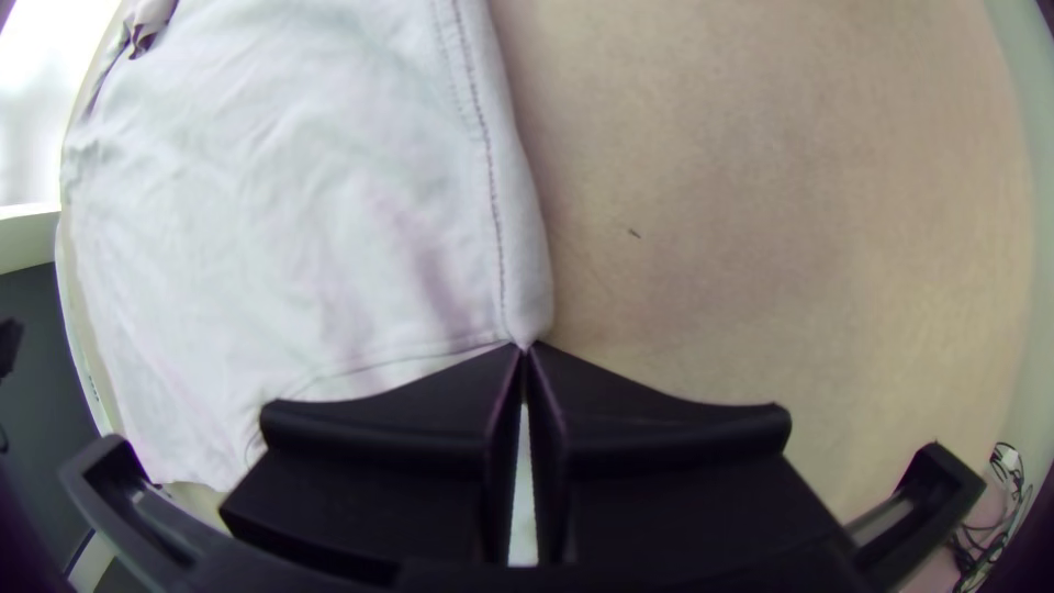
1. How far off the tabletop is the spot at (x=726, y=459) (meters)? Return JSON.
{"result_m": 0.074}
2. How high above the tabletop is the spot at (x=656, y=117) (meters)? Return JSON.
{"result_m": 0.000}
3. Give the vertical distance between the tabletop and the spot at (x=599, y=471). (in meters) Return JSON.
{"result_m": 0.076}
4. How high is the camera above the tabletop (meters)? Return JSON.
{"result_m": 0.111}
